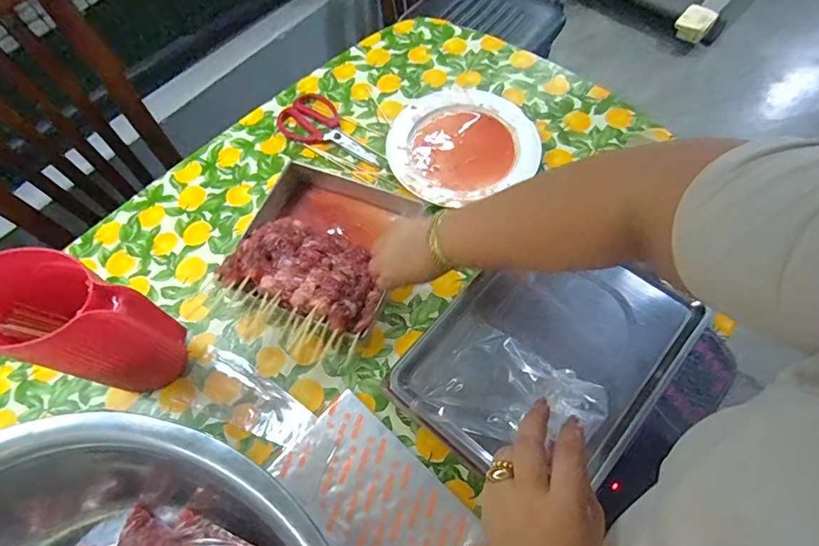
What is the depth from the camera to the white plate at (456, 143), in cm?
74.9
